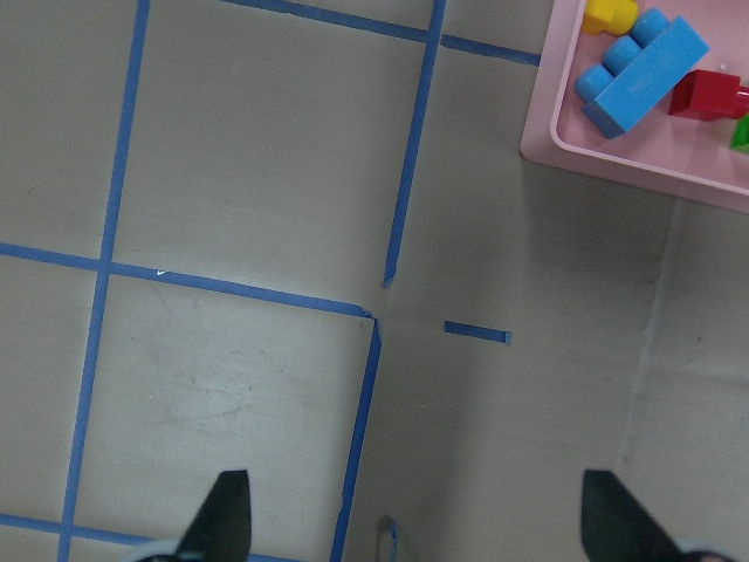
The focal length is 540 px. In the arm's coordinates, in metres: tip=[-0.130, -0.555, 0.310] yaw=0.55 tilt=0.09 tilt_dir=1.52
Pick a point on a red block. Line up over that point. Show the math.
Red block: pixel (706, 96)
Going straight down, the gripper lands at: (376, 335)
Error right in the picture ≈ 0.267 m
Error up in the picture ≈ 0.191 m
Picture right, in the arm's axes = (cos(yaw), sin(yaw)) = (cos(0.55), sin(0.55)) = (0.853, 0.523)
Picture up, in the arm's axes = (-sin(yaw), cos(yaw)) = (-0.523, 0.853)
Move = error right × picture right + error up × picture up = 0.267 × (0.853, 0.523) + 0.191 × (-0.523, 0.853) = (0.128, 0.303) m
Goal = tip + move = (-0.130, -0.555) + (0.128, 0.303) = (-0.002, -0.252) m
Length of the move = √(0.128² + 0.303²) = 0.329 m
Lined up already (within 0.02 m)? 0.329 ≥ 0.02, so no
